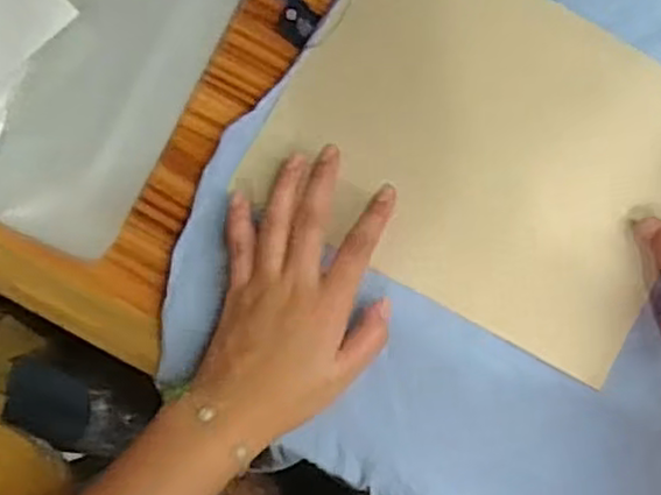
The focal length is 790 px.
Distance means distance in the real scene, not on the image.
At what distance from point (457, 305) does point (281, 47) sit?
18.8cm

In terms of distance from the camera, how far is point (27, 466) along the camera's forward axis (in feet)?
1.553

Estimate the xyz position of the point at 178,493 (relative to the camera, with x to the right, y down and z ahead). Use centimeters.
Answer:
(-7.1, 12.0, 39.4)

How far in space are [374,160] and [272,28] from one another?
10.1 cm

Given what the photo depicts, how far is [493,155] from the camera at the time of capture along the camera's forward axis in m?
0.484

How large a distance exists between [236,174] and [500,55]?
17.6 centimetres

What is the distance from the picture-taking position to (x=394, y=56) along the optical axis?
489 mm

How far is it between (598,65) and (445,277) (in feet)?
0.538

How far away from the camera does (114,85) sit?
50.9cm

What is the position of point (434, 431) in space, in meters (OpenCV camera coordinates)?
(0.063, 0.110, 0.461)

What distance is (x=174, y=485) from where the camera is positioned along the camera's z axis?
0.396 m

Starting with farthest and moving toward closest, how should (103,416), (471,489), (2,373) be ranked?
(103,416)
(2,373)
(471,489)

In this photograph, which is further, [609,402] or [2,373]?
[2,373]

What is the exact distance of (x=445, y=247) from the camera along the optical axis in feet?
1.580

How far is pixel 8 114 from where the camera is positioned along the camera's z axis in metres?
0.498

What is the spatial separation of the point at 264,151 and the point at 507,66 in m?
0.157

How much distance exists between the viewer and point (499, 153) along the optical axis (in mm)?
484

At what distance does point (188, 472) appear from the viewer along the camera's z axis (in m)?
0.400

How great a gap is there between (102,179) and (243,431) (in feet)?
0.592

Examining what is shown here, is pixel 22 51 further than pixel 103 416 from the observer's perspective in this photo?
No

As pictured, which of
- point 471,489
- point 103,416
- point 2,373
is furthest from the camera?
point 103,416

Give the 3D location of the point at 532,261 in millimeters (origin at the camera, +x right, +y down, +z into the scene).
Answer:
(126, 9, 478)
